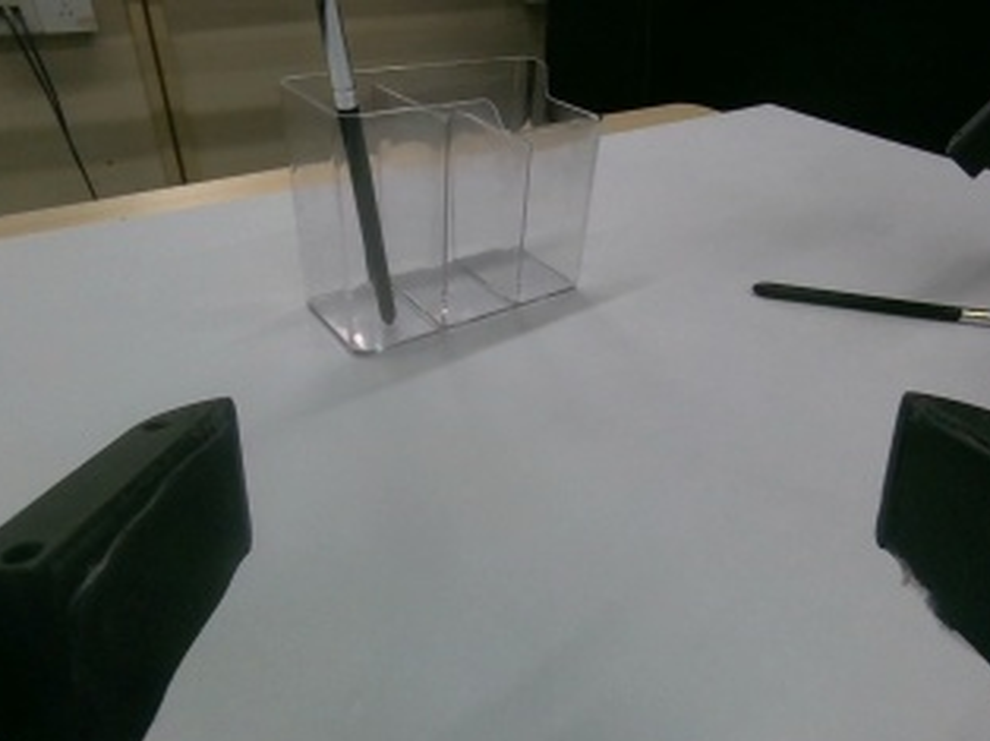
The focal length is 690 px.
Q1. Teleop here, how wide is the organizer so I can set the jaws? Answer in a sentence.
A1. The breadth of the organizer is about 13.3 cm.

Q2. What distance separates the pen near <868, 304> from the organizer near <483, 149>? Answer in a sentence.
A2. The distance separating the pen near <868, 304> and the organizer near <483, 149> is roughly 21.7 cm.

